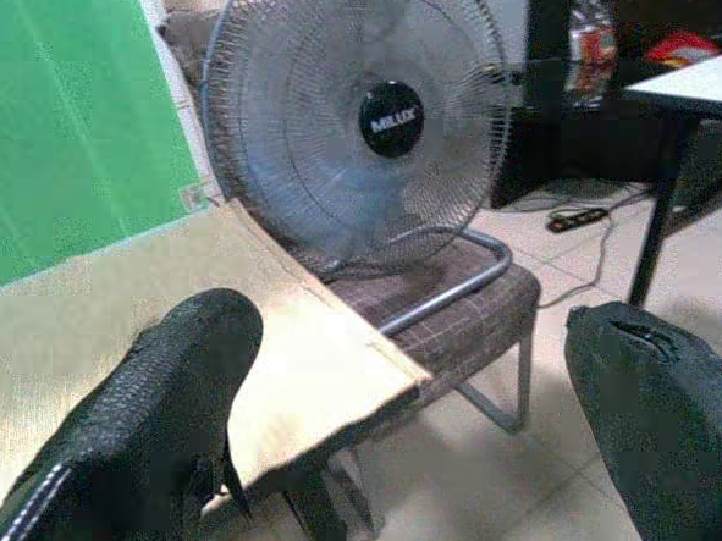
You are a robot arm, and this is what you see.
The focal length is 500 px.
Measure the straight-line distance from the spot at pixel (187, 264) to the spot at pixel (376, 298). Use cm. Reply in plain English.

Straight-line distance, the spot at pixel (187, 264) to the spot at pixel (376, 298): 37.3 cm.

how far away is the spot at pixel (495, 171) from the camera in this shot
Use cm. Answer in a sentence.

The distance between the lens and the spot at pixel (495, 171) is 69.5 cm.

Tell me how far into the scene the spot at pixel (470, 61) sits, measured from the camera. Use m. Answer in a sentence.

The z-distance from the camera to the spot at pixel (470, 61) is 0.624 m.

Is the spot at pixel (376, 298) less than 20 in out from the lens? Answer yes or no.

no

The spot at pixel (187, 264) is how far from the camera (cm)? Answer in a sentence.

The distance from the camera to the spot at pixel (187, 264) is 42.5 cm.

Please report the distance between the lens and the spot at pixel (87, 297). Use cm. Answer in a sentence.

The camera is separated from the spot at pixel (87, 297) by 41.1 cm.

